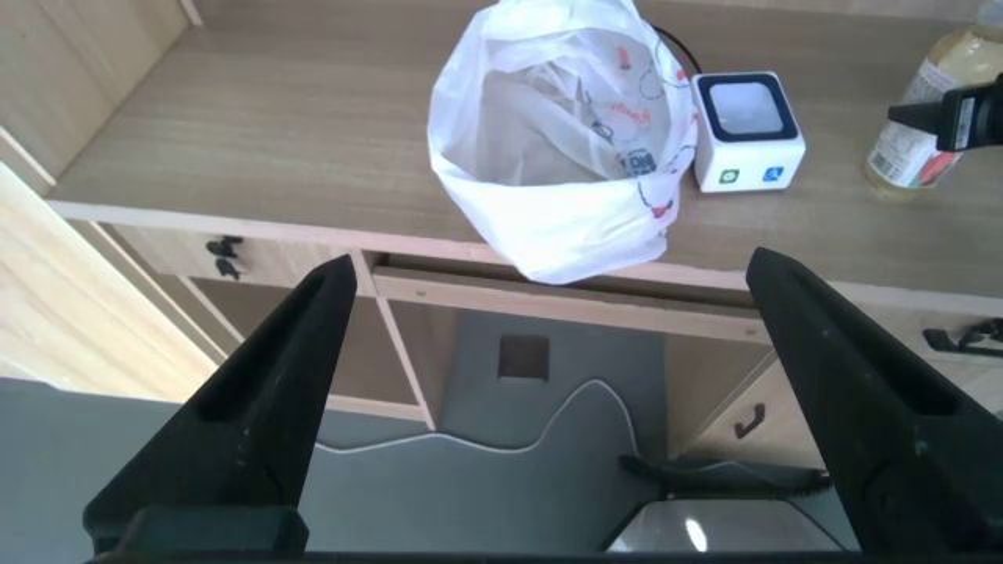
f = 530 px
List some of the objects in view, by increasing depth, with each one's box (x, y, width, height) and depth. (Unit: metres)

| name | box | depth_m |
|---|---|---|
| clear plastic bottle | [864, 0, 139, 201] | 0.500 |
| white plastic bag | [428, 0, 268, 284] | 0.556 |

